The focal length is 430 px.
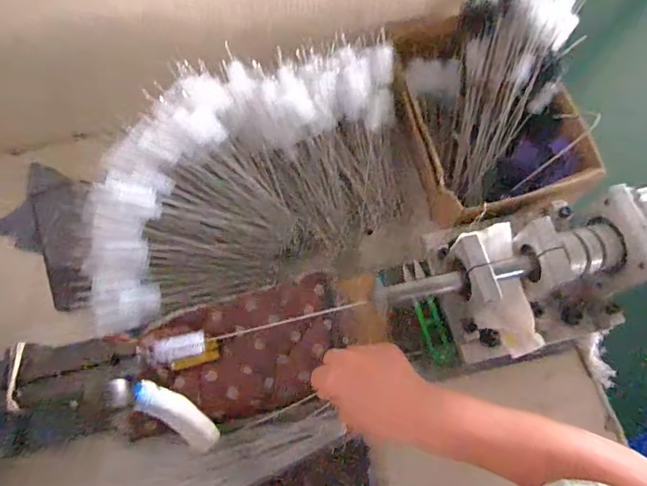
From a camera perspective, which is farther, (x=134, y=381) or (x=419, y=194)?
(x=419, y=194)

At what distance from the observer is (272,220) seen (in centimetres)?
53.3

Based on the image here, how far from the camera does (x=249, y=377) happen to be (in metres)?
0.47

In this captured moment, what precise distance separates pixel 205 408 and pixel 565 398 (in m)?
0.41

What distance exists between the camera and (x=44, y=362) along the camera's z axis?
14.88 inches

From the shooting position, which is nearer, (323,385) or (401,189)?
(323,385)

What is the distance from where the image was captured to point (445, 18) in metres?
0.57

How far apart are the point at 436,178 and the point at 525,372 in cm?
25.0

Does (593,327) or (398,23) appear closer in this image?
(593,327)

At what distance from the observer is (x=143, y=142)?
1.433 ft

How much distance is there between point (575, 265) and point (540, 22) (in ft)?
1.03

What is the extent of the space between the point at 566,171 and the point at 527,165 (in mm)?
45

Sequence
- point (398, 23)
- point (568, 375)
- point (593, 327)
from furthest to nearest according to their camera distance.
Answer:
point (398, 23) → point (568, 375) → point (593, 327)

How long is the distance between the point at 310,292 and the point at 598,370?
0.35 metres

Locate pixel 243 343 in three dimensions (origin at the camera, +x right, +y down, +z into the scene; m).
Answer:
(-0.086, 0.109, 0.469)

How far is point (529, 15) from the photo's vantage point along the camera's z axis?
0.52 meters

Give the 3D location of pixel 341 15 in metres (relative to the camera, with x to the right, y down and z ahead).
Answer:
(0.026, -0.318, 0.608)

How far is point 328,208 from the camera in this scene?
1.795 ft

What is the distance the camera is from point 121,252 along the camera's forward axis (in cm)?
47.0

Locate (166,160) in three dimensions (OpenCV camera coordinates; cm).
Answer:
(-16.2, -8.5, 44.7)

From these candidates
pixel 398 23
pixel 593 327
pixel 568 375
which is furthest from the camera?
pixel 398 23

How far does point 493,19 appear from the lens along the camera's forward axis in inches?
21.47

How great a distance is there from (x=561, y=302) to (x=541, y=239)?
0.334ft
